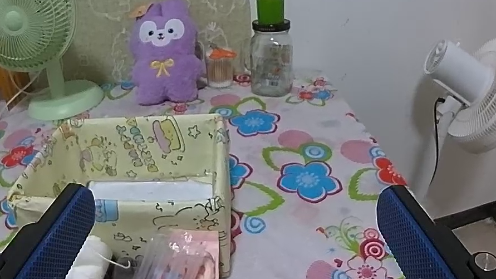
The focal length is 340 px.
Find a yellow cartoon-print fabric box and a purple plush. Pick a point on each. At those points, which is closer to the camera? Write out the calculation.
Yellow cartoon-print fabric box: at (84, 151), depth: about 39.7 cm
Purple plush: at (168, 68), depth: about 64.2 cm
Depths: 39.7 < 64.2
Closer to the camera: yellow cartoon-print fabric box
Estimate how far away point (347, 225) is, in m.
0.34
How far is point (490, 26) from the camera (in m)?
0.79
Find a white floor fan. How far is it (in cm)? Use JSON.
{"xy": [489, 86], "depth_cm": 61.8}
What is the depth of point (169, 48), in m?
0.65
